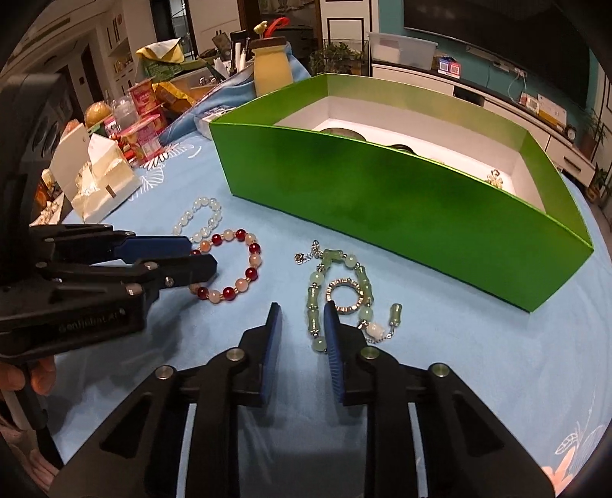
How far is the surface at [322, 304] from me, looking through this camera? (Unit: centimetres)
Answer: 13.4
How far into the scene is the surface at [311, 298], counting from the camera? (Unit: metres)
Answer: 0.133
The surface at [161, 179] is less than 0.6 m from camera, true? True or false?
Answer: true
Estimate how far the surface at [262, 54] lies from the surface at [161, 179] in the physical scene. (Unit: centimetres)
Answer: 26.4
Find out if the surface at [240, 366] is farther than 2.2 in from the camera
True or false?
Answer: true
